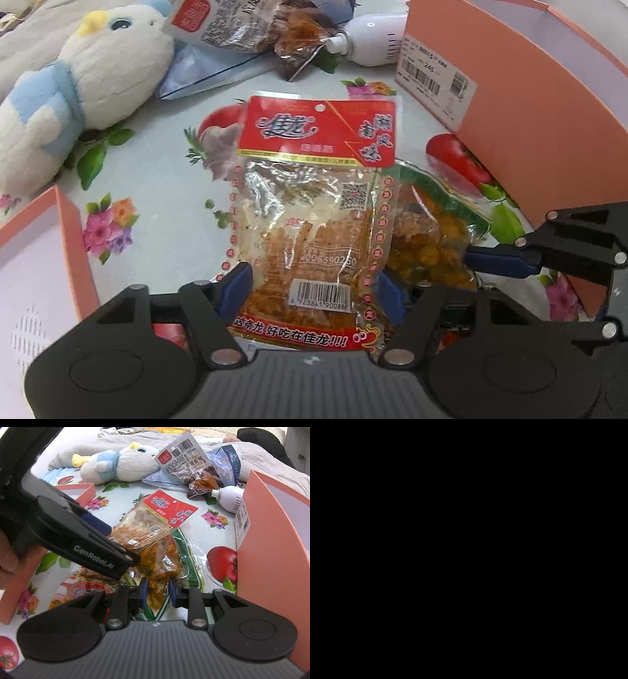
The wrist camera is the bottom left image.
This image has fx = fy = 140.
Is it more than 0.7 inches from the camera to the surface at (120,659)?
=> yes
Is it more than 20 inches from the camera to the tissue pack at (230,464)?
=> no
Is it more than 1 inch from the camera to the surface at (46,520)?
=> yes
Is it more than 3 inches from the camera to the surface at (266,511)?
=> yes
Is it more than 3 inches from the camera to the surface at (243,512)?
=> yes
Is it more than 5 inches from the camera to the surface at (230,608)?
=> no
